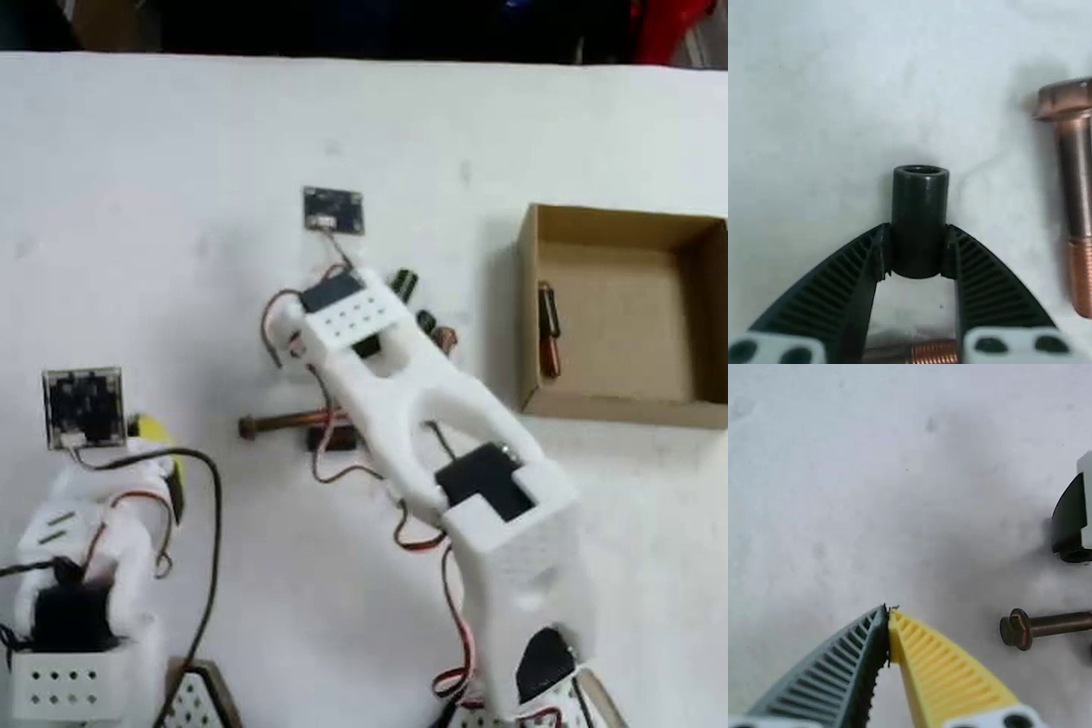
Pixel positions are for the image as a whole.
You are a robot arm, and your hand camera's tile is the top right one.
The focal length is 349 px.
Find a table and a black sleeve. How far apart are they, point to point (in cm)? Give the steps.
Table: at (773, 116), depth ≈ 13.3 cm
Black sleeve: at (920, 203), depth ≈ 11.9 cm
Offset across the image ≈ 6.4 cm
Depth offset = 13.3 − 11.9 = 1.4 cm
Distance = √(offset across the image² + depth offset²) = √(6.4² + 1.4²) = 6.6 cm
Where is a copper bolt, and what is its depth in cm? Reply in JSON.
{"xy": [1078, 194], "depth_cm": 11.6}
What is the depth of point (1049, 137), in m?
0.12
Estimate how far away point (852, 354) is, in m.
0.09
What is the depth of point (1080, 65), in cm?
11.4
